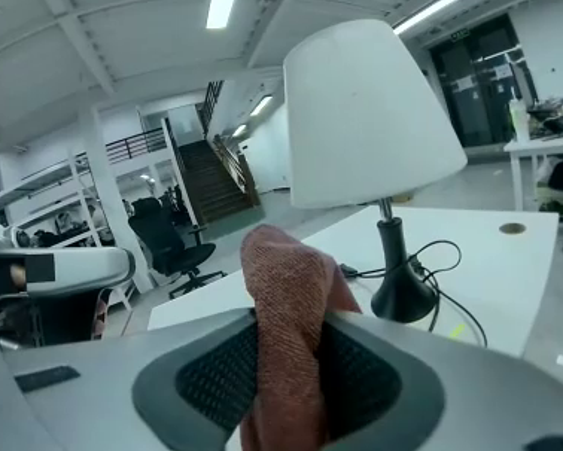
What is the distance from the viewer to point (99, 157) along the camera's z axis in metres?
2.43

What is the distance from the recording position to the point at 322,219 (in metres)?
3.51

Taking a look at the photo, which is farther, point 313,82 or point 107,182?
point 107,182

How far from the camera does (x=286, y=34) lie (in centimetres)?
256.2

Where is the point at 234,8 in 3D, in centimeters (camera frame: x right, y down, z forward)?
(-55.0, -236.3, 179.3)

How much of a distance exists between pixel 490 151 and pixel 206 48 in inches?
203.30

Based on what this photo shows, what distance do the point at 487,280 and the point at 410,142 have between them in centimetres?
28.8

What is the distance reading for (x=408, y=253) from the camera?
1.448ft

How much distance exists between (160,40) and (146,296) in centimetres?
314.3

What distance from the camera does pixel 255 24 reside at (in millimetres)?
2186

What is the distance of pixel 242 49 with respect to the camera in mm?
2707

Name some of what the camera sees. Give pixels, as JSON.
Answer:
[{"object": "cloth", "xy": [286, 338]}]

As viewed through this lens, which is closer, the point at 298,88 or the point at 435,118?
the point at 435,118

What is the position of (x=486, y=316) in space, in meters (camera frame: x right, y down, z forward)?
(0.267, 0.129, 0.226)

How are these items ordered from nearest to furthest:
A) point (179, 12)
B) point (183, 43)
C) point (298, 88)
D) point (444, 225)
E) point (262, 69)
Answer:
point (298, 88) → point (444, 225) → point (179, 12) → point (183, 43) → point (262, 69)

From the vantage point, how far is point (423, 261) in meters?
0.40

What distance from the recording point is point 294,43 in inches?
112.27

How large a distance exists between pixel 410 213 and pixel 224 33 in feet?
10.12
